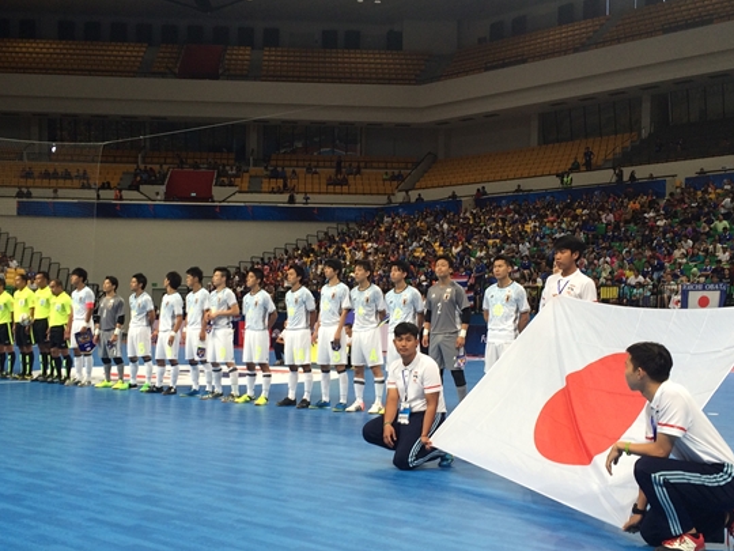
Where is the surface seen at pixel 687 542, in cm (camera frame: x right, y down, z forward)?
(193, 160, 526)

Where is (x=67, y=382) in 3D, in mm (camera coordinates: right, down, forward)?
(-5296, 1897, 15158)

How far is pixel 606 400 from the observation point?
661 centimetres

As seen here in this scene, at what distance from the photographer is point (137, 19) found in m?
43.3

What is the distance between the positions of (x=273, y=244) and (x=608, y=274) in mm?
16683

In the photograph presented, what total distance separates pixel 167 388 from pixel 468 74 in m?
27.9

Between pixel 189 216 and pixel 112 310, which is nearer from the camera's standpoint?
pixel 112 310

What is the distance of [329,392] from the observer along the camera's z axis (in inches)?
544

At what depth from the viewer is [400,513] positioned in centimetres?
619

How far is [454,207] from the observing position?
1420 inches

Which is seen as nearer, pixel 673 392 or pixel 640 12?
pixel 673 392

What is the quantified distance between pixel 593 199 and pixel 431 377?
2472 cm

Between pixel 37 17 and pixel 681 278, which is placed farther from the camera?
pixel 37 17

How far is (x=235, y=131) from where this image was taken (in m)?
42.9

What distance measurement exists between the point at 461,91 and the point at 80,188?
2047 centimetres

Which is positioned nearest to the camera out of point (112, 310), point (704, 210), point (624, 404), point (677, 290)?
point (624, 404)

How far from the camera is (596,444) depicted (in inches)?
251

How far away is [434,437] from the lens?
7324 mm

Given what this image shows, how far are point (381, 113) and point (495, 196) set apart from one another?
25.4ft

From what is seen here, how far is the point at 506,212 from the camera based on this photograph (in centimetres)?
3276

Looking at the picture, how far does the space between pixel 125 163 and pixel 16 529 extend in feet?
121

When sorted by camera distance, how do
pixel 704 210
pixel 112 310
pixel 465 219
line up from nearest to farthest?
pixel 112 310, pixel 704 210, pixel 465 219

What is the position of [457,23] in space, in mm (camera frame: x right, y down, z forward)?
(4426, -12328, 42862)
